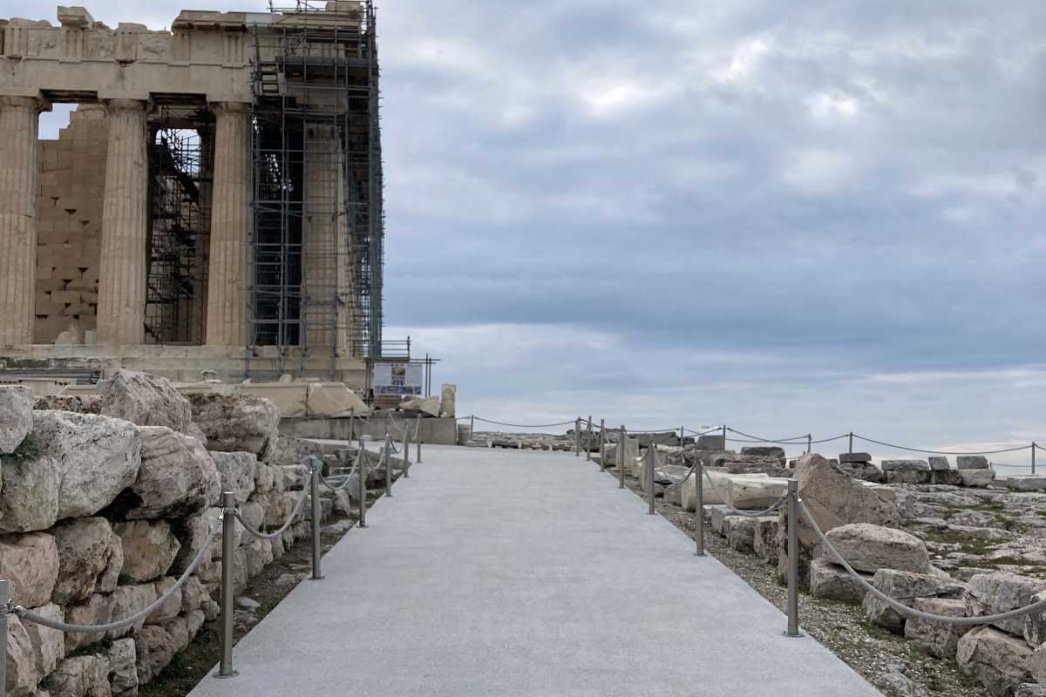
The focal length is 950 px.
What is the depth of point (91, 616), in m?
5.43
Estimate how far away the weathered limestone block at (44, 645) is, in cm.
484.8
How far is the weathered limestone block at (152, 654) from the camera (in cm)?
612.9
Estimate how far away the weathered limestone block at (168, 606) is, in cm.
640.6
